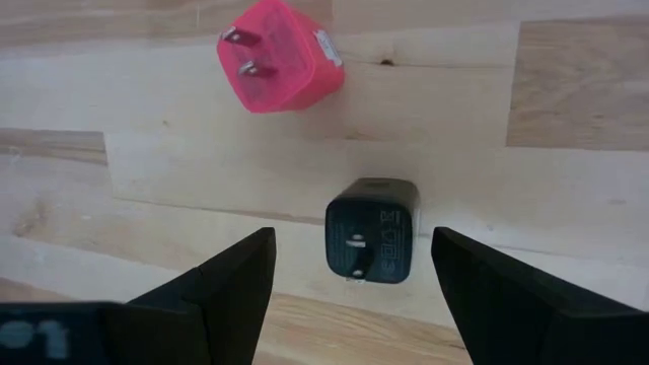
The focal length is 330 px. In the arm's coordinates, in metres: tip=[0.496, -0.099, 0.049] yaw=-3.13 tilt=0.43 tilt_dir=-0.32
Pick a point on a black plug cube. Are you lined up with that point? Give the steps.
Black plug cube: at (370, 212)
Going straight down, the gripper lands at: (365, 235)
Gap right in the picture ≈ 0.002 m
Gap up in the picture ≈ 0.008 m
Picture right, in the arm's axes = (cos(yaw), sin(yaw)) = (cos(-3.13), sin(-3.13)) = (-1.000, -0.012)
Picture up, in the arm's axes = (-sin(yaw), cos(yaw)) = (0.012, -1.000)
Move = gap right * picture right + gap up * picture up = 0.002 * (-1.000, -0.012) + 0.008 * (0.012, -1.000) = (-0.002, -0.008) m
New position = tip + move = (0.496, -0.099) + (-0.002, -0.008) = (0.494, -0.107) m
Length of the move = sqrt((-0.002)^2 + (-0.008)^2) = 0.008 m
Lined up (within 0.02 m)? 0.008 < 0.02, so yes
